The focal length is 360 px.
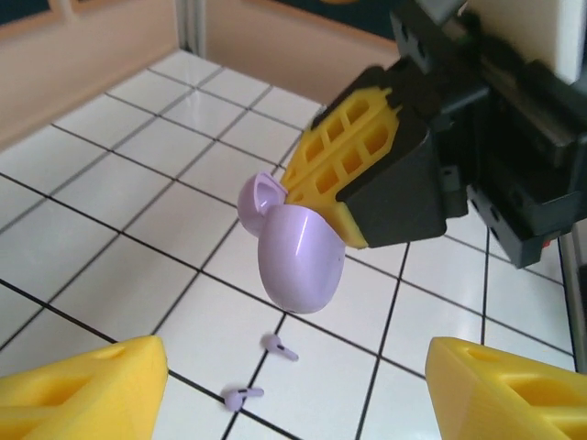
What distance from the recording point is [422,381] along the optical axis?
342 mm

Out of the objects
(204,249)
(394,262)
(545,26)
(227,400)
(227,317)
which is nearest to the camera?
(545,26)

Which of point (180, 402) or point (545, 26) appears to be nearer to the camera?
point (545, 26)

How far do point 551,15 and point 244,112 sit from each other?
523 millimetres

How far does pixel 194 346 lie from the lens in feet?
1.079

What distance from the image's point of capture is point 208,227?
1.376ft

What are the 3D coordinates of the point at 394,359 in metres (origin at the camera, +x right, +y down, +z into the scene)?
(0.100, 0.134, 0.352)

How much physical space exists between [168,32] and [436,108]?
0.706m

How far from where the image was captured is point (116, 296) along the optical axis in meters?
0.347

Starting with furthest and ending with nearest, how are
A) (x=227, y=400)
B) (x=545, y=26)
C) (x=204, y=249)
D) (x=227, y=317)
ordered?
(x=204, y=249) → (x=227, y=317) → (x=227, y=400) → (x=545, y=26)

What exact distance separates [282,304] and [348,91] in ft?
0.300

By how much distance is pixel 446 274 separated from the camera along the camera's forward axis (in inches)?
17.01

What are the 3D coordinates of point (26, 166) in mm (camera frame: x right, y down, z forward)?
(-320, -67, 432)

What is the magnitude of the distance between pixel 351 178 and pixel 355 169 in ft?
0.038

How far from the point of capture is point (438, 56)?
0.412 feet

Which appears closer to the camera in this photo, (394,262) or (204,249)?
(204,249)

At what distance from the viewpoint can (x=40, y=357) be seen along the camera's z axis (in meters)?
0.301

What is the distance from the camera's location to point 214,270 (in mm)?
384

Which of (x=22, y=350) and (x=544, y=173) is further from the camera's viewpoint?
(x=22, y=350)

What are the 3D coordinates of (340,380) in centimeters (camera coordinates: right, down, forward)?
(4.5, 14.5, 33.0)

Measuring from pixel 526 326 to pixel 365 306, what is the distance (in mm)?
187

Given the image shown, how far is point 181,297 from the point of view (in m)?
0.357

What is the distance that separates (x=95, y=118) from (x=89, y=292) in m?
0.284
